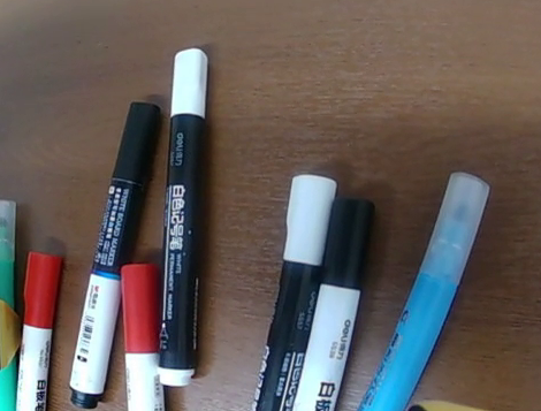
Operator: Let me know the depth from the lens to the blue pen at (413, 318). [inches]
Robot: 6.0 in
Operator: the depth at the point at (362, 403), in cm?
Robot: 15.7 cm
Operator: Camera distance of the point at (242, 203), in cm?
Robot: 20.0 cm
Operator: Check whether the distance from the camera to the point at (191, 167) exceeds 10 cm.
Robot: yep
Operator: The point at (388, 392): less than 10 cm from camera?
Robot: nope
